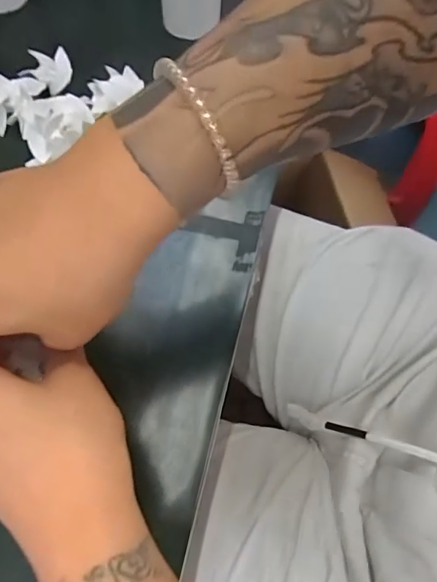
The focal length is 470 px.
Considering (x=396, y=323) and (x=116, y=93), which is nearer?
(x=116, y=93)

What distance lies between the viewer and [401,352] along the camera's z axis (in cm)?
42.0

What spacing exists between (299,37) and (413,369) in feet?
1.013

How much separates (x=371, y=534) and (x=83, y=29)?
539 millimetres

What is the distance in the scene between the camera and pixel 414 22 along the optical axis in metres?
0.178

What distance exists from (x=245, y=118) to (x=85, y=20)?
407 millimetres

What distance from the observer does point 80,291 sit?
0.191 metres

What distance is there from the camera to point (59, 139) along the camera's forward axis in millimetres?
344

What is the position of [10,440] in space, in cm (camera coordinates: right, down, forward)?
(-8.7, 6.3, 18.4)

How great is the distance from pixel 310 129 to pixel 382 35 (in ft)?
0.121

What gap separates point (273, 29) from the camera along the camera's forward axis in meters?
0.175

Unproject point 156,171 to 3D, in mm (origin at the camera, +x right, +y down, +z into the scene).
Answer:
(-23, -42, 171)

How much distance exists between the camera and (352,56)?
0.588 ft

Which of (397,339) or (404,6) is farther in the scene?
(397,339)

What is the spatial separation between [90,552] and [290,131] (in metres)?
0.176

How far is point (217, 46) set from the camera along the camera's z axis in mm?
178

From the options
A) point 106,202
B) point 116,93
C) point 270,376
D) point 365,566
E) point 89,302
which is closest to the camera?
point 106,202

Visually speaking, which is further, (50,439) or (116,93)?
(116,93)

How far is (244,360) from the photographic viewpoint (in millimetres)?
509

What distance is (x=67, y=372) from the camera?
0.722 feet

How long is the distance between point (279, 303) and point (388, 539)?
8.83 inches

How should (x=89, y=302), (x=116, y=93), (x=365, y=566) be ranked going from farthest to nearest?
(x=116, y=93) → (x=365, y=566) → (x=89, y=302)

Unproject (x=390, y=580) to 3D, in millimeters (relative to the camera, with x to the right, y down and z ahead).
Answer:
(121, 205, 318)
